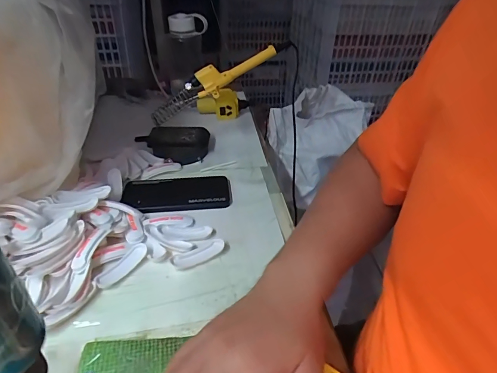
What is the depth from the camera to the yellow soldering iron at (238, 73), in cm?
59.6
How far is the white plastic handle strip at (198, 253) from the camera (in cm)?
44.1
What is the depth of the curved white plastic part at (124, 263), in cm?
42.2
